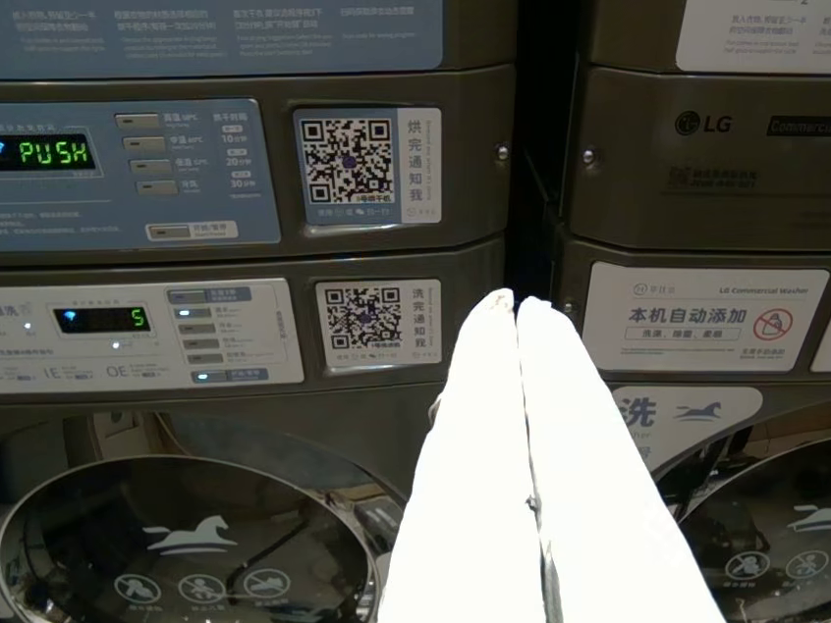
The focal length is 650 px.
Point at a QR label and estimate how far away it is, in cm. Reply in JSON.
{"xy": [379, 315], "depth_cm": 54.4}
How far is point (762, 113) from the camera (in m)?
0.45
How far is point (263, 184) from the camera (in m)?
0.46
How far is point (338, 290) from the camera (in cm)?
52.4
